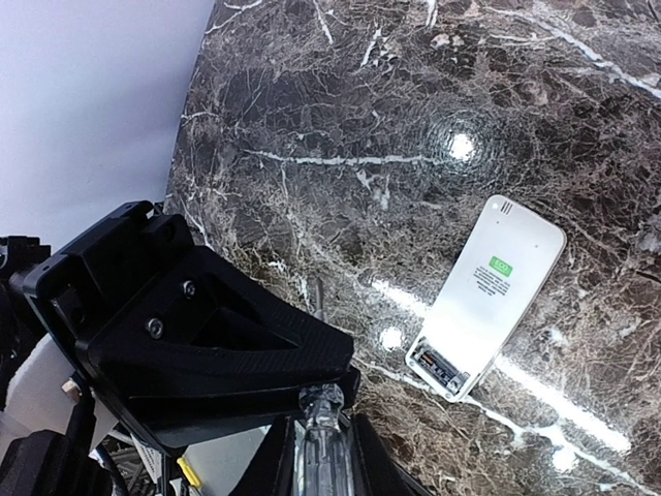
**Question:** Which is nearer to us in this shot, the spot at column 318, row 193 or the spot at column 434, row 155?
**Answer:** The spot at column 434, row 155.

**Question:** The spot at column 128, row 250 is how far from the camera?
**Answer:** 4.6 inches.

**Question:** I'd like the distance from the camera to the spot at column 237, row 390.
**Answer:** 3.9 inches.

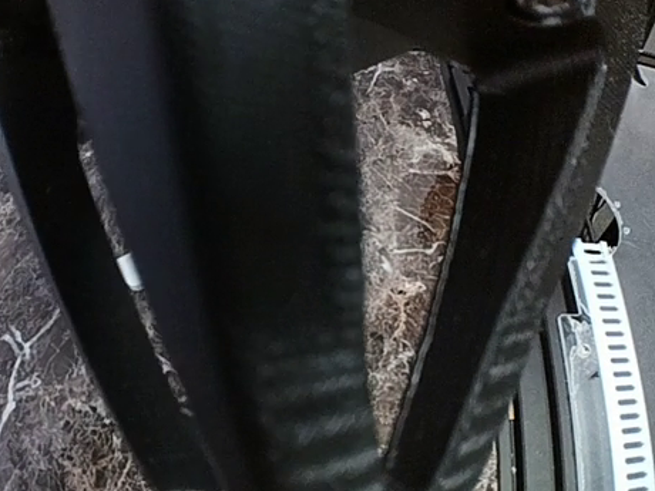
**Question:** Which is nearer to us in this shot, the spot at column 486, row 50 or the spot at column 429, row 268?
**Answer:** The spot at column 486, row 50.

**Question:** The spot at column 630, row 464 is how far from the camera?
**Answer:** 10.8 inches.

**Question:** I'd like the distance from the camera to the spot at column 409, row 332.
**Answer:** 13.0 inches.

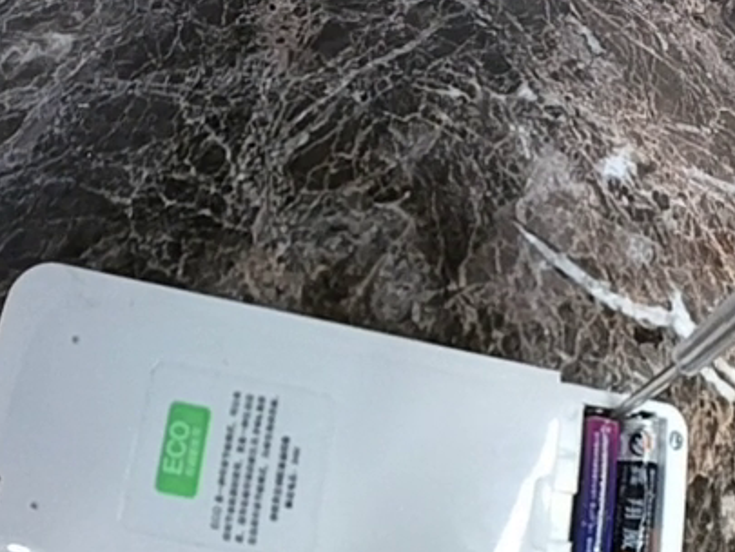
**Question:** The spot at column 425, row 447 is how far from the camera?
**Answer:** 4.0 inches.

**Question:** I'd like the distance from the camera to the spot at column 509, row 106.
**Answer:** 6.1 inches.

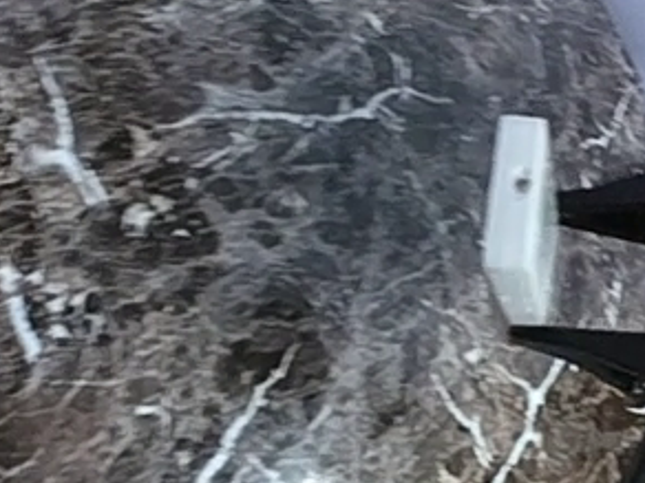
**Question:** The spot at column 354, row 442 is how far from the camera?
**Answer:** 14.7 inches.

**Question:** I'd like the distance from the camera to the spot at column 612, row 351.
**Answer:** 11.3 inches.

